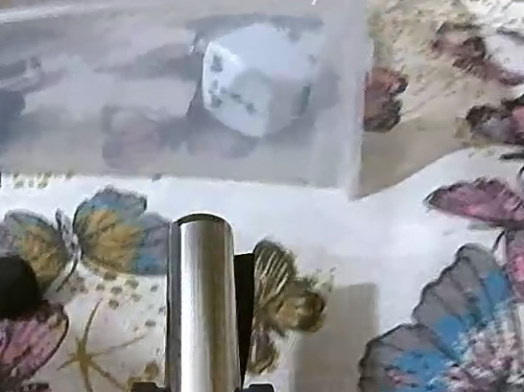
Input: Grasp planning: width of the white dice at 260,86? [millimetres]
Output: I'd estimate 36 millimetres.
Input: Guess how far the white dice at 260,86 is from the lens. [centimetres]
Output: 18.5 centimetres or so.
